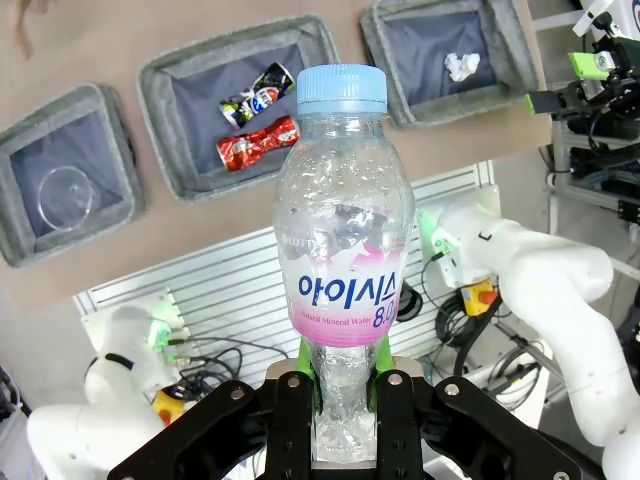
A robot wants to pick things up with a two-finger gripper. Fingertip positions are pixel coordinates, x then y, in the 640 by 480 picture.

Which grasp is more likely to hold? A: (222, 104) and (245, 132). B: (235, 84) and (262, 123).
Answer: B

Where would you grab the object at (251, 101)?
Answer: [[245, 81], [270, 114]]

